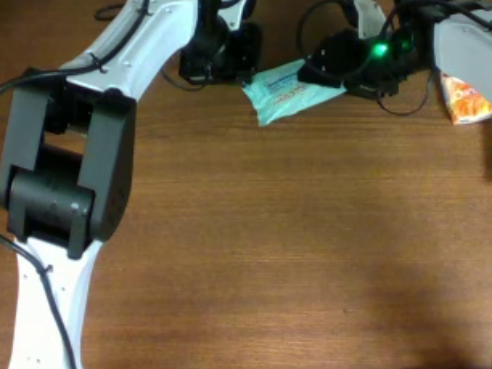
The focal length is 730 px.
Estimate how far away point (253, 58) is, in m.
0.862
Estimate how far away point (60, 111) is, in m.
0.588
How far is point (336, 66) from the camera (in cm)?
87.2
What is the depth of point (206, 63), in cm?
85.3
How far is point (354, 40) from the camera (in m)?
0.873
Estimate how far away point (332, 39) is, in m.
0.883
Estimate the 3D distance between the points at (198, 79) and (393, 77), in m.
0.231
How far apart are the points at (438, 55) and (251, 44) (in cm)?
23.5
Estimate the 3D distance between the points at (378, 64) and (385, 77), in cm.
1.9
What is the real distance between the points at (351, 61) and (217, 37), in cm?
16.0
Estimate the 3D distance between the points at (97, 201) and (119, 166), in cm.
3.2
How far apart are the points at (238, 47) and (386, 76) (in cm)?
17.7
